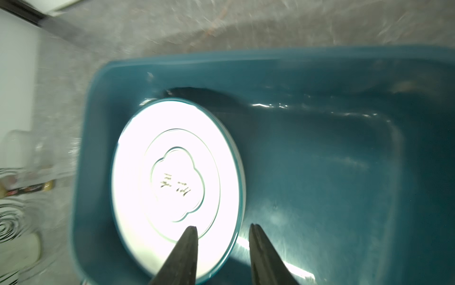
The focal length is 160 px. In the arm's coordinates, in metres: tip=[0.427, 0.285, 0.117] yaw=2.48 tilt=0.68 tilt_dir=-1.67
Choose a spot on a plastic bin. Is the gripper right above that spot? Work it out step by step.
Plastic bin: pixel (338, 120)
Where the gripper would land: (245, 205)
Gap right in the picture ~ 0.086 m
Gap up in the picture ~ 0.075 m
Picture right, in the arm's axes = (cos(yaw), sin(yaw)) = (cos(2.48), sin(2.48)) = (-0.789, 0.614)
Picture up, in the arm's axes = (-sin(yaw), cos(yaw)) = (-0.614, -0.789)
Move = gap right * picture right + gap up * picture up = 0.086 * (-0.789, 0.614) + 0.075 * (-0.614, -0.789) = (-0.114, -0.006) m
Target = tip + move = (0.427, 0.285) + (-0.114, -0.006) = (0.313, 0.279) m
Length of the move = sqrt((-0.114)**2 + (-0.006)**2) = 0.114 m
Lined up (within 0.02 m)? 0.114 >= 0.02, so no
